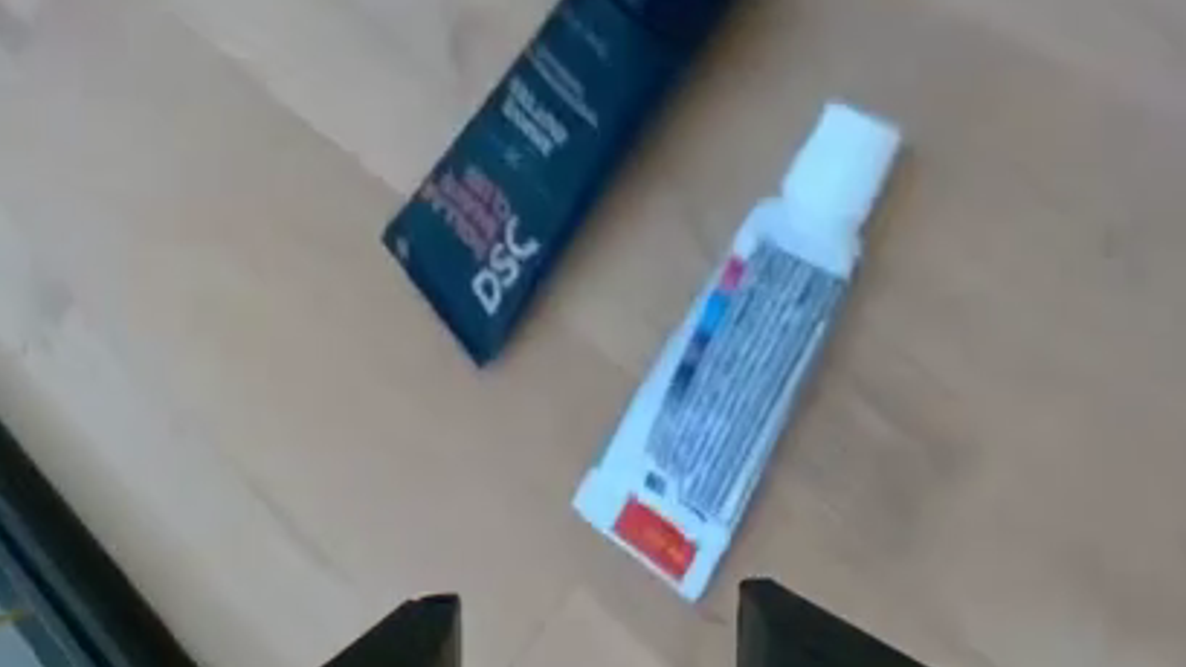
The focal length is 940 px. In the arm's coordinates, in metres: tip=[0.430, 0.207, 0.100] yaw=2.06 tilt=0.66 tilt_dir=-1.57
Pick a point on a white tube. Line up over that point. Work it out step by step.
White tube: pixel (737, 355)
Where the gripper would land: (835, 519)
Offset right in the image ≈ -0.014 m
Offset up in the image ≈ 0.033 m
Image right, in the arm's axes = (cos(yaw), sin(yaw)) = (cos(2.06), sin(2.06)) = (-0.470, 0.883)
Image up, in the arm's axes = (-sin(yaw), cos(yaw)) = (-0.883, -0.470)
Move = offset right × image right + offset up × image up = -0.014 × (-0.470, 0.883) + 0.033 × (-0.883, -0.470) = (-0.023, -0.028) m
Target = tip + move = (0.430, 0.207) + (-0.023, -0.028) = (0.407, 0.179) m
Distance to move = √((-0.023)² + (-0.028)²) = 0.036 m
Lined up before the move (within 0.02 m)? 0.036 ≥ 0.02, so no
